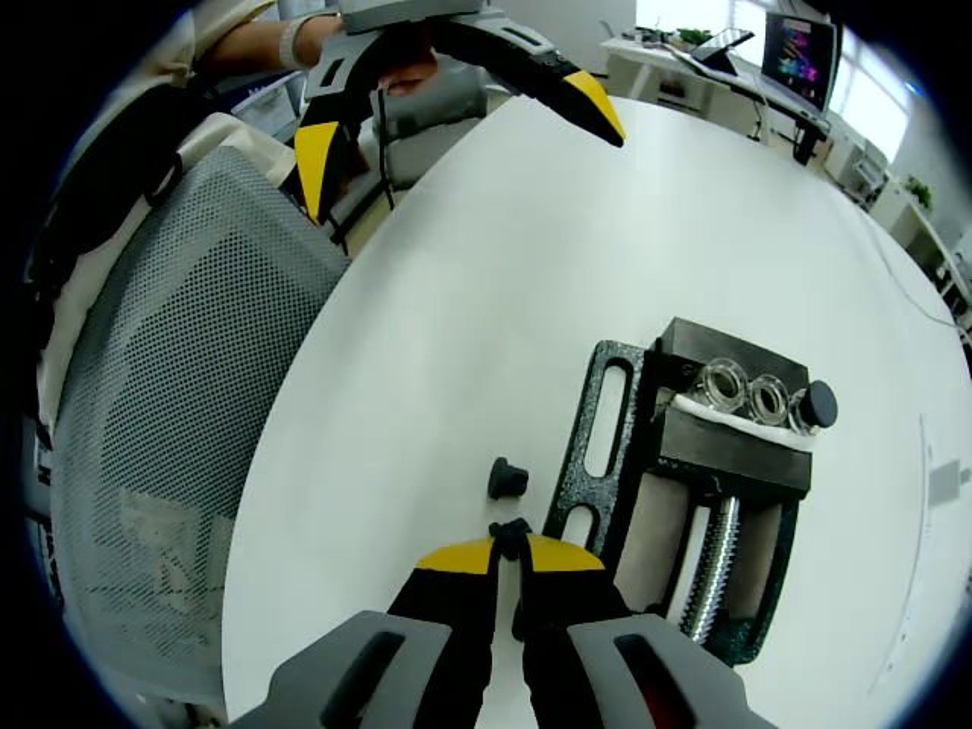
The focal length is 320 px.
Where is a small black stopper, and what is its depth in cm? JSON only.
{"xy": [508, 479], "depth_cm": 13.0}
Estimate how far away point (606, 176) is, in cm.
22.7
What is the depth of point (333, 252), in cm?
20.5
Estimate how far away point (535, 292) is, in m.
0.18
